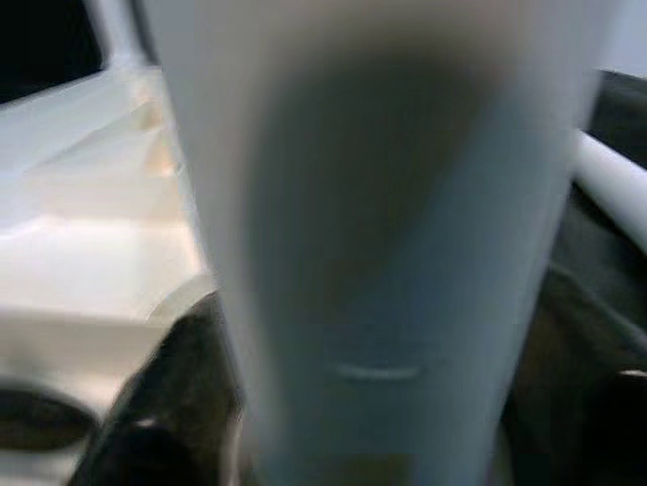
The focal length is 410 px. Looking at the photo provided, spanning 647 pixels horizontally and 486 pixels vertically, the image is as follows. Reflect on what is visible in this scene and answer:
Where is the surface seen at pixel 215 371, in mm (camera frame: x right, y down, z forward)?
(-17, 20, 63)

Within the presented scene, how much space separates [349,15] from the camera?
76 millimetres

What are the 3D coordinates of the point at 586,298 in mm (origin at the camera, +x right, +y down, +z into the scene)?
(43, 10, 67)

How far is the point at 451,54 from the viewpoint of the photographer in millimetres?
74

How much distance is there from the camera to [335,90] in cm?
7.5

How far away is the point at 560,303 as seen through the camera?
0.214ft

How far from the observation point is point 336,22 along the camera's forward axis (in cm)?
7.6

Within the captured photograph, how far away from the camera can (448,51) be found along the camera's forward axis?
0.07 metres

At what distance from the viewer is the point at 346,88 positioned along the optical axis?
74mm

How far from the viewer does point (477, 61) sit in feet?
0.25

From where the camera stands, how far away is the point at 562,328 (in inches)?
2.47
